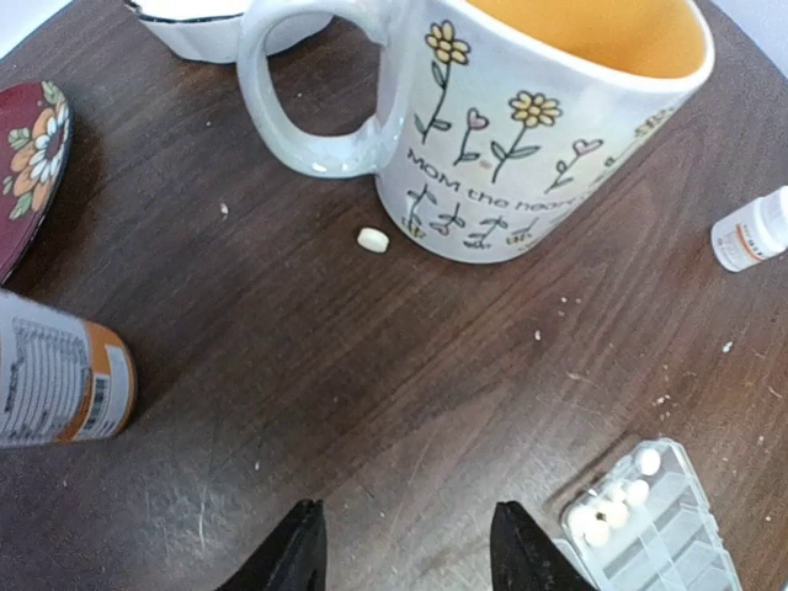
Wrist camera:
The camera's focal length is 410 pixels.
Follow the gripper's pointing line: does it get within 2.1cm of the pill at (371,239)? no
displacement to the small white bottle at (747,237), fingertip origin, gripper axes right 18.3cm; up 5.2cm; forward 10.9cm
How much approach distance remains between the fingertips and the pill at (371,239)? 10.1cm
